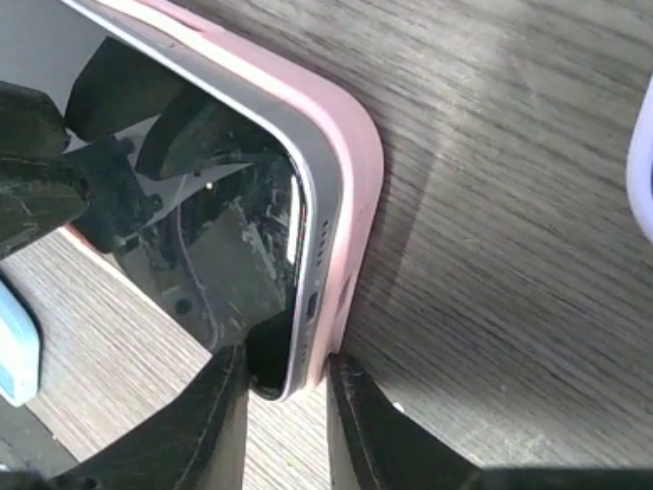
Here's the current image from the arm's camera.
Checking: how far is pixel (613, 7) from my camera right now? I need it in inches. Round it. 3
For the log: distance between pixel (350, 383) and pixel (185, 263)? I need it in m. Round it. 0.05
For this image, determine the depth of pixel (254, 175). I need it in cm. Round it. 12
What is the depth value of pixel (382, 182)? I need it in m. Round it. 0.12
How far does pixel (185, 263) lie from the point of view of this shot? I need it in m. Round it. 0.15
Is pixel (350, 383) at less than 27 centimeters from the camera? Yep.
